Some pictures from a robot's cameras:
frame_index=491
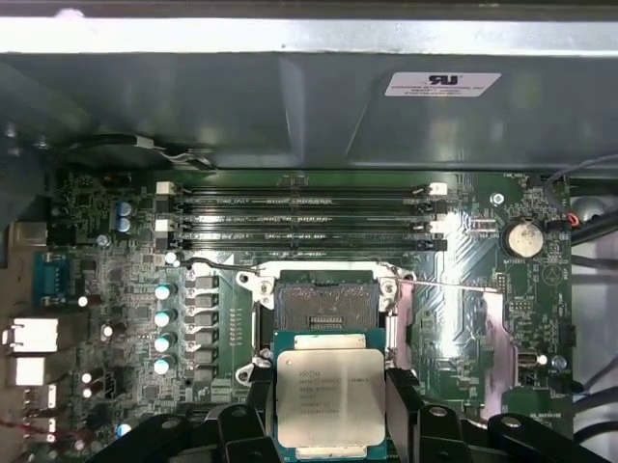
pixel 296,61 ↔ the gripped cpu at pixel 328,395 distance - 121 mm
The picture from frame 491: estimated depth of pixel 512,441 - 99 mm
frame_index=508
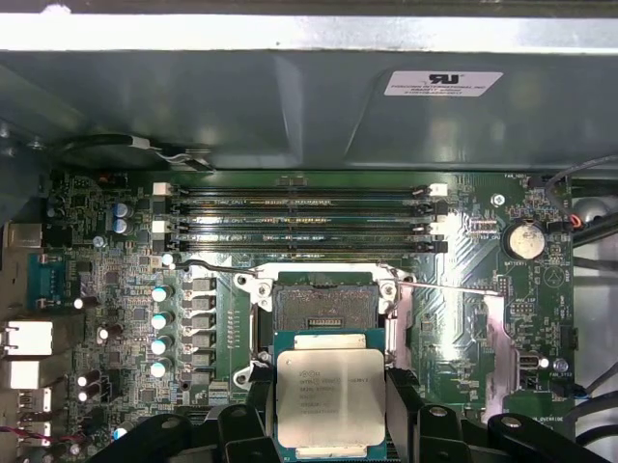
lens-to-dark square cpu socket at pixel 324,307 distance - 214 mm
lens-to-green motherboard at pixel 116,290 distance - 218 mm
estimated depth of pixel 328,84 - 108 mm
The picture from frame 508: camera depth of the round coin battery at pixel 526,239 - 213 mm
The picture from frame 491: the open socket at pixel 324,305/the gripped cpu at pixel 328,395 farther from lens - the open socket
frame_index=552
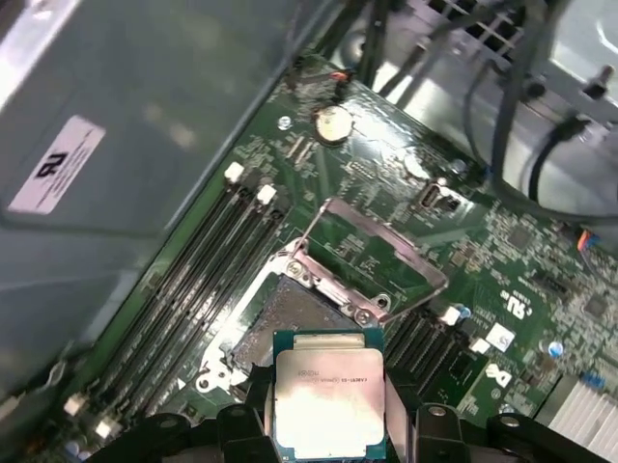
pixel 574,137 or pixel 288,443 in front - pixel 288,443
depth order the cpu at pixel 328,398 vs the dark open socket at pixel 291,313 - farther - the dark open socket
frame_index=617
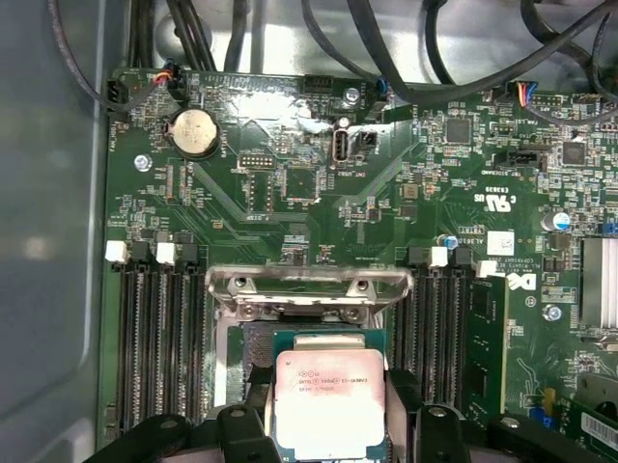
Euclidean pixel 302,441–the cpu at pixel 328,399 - 20 mm
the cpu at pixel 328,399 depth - 149 mm
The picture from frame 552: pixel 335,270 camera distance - 215 mm
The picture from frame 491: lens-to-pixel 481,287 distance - 220 mm
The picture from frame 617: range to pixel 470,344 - 172 mm
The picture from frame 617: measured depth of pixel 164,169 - 176 mm
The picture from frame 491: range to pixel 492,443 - 104 mm
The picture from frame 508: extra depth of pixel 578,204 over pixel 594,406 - 49 mm
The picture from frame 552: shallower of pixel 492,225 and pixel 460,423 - pixel 460,423
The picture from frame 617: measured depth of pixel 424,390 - 177 mm
